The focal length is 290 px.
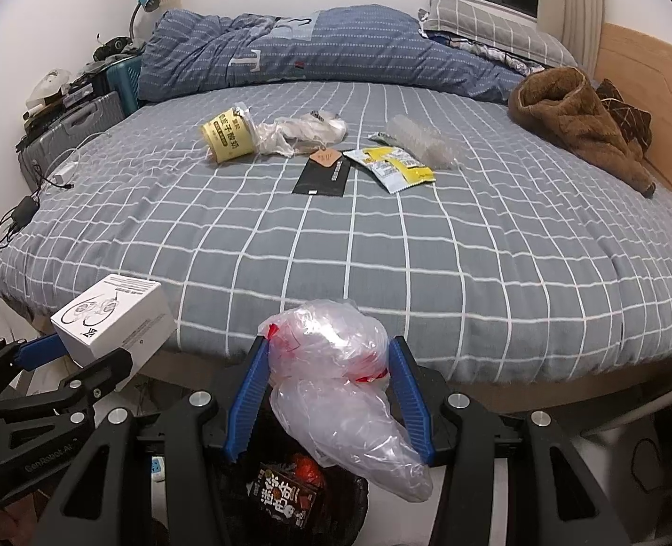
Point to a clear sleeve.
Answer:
[419,143]

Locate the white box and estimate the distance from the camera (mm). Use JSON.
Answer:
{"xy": [114, 323], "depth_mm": 128}

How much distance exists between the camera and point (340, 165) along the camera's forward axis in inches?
14.65

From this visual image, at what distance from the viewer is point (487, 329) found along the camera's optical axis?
0.219 meters

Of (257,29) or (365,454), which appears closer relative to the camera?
(365,454)

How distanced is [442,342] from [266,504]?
0.528 m

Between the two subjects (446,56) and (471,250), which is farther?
(446,56)

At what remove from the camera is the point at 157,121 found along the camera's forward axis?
26.35 inches

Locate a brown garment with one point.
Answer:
(574, 117)

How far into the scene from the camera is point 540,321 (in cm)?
21.6

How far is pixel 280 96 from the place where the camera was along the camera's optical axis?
2.376ft

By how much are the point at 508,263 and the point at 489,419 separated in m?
0.232

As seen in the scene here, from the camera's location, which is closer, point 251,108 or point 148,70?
point 251,108

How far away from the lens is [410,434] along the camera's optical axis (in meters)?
0.076

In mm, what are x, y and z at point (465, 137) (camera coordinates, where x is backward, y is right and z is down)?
(-474, 249, -260)

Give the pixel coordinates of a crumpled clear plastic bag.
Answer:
(335,381)

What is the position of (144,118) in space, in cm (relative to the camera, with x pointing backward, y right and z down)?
(-73.1, -65.9, -53.4)

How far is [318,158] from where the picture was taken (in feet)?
1.239

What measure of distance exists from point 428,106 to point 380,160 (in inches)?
17.60

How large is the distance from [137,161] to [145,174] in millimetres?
99

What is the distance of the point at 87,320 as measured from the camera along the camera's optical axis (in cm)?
12.8
